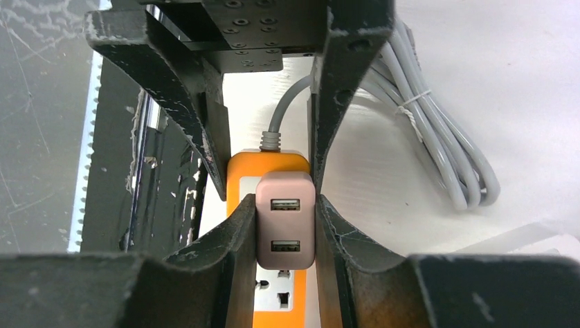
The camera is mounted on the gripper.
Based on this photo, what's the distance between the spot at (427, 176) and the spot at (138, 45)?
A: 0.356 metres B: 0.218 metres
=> B
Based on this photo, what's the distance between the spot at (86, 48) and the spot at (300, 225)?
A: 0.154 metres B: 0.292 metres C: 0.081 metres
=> B
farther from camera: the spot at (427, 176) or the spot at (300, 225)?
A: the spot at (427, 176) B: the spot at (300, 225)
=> A
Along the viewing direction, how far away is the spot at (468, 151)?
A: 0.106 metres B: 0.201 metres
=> B
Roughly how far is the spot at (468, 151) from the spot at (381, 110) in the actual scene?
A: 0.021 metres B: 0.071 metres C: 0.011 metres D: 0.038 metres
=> B
